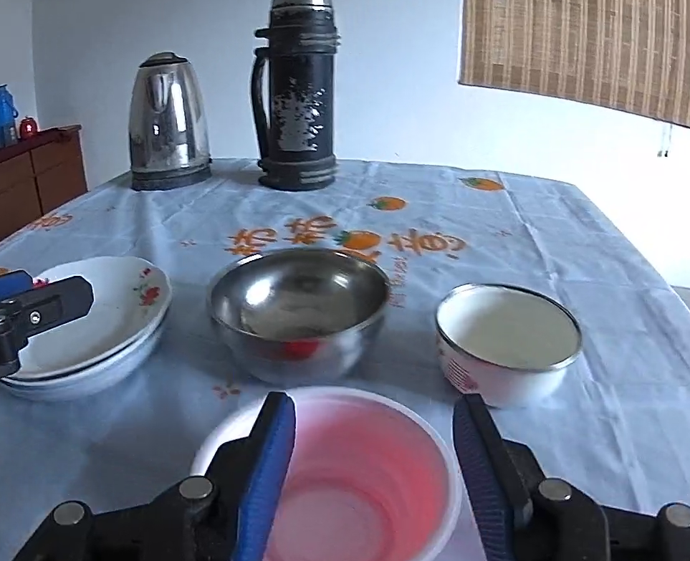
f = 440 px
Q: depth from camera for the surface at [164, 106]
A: 68.8 cm
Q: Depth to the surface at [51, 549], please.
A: 5.5 cm
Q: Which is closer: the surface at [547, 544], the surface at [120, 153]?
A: The surface at [547, 544]
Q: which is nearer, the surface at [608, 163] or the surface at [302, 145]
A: The surface at [302, 145]
